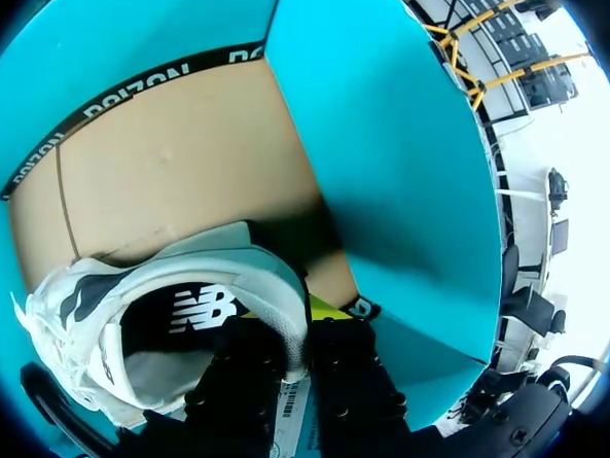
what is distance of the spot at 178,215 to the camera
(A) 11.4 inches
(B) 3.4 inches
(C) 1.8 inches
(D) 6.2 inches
(D) 6.2 inches
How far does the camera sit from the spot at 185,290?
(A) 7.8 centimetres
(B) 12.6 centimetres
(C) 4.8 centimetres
(B) 12.6 centimetres
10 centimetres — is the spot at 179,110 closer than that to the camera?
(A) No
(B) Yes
(A) No
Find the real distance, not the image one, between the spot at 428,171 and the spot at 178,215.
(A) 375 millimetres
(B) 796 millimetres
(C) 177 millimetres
(C) 177 millimetres
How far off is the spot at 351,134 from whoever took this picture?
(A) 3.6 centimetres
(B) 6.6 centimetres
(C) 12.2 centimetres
(C) 12.2 centimetres
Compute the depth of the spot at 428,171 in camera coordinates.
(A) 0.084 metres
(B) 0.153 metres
(A) 0.084 metres
